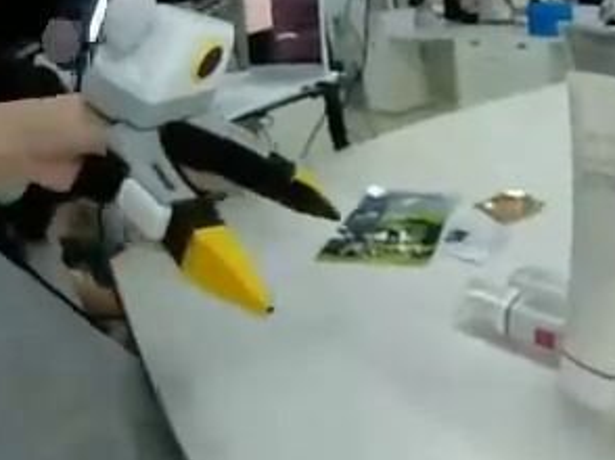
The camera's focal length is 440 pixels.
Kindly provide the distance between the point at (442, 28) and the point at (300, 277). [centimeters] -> Approximately 377.4 centimeters.
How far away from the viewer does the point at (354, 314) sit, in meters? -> Approximately 0.353 meters.
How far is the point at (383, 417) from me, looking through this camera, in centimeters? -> Approximately 25.3 centimeters.
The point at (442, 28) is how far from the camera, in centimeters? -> Approximately 352.1 centimeters.
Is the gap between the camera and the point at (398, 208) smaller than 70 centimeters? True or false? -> True.
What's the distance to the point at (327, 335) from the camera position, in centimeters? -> Approximately 33.9 centimeters.
